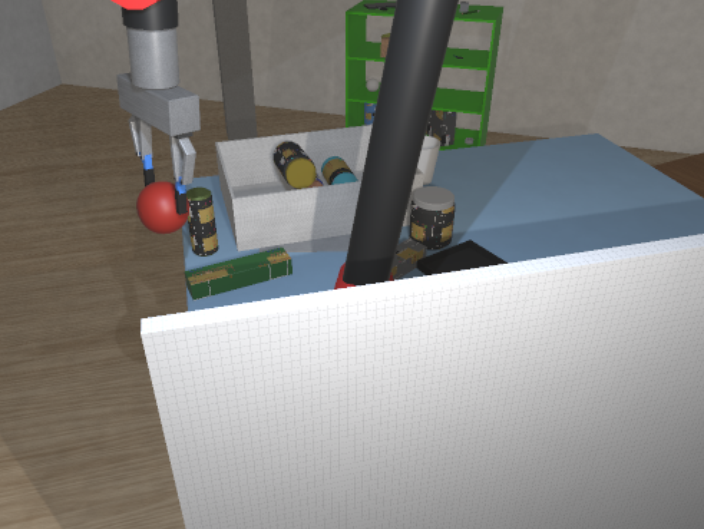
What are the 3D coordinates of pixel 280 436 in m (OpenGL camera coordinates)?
(-0.069, -0.166, -0.597)

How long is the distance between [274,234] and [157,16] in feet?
1.93

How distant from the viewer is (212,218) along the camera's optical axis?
1.21 metres

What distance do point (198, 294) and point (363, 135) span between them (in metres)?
0.64

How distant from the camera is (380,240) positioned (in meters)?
0.83

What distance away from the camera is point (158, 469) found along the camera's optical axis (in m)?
1.69

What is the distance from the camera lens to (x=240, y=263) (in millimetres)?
1152

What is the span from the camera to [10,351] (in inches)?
81.64

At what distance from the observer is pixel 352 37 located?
253.7cm

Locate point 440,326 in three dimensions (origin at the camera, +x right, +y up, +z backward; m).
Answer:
(0.082, -0.057, -0.572)

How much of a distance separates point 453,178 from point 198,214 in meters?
0.67

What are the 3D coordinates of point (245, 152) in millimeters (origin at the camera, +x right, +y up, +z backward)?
(-253, 267, -1455)

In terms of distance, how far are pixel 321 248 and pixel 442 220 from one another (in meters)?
0.25

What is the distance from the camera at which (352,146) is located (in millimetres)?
1531

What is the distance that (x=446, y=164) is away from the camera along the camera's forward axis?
1613 millimetres

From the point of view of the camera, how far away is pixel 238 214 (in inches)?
47.56

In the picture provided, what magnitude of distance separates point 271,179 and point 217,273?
453 millimetres

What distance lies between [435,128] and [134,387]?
161.1 cm
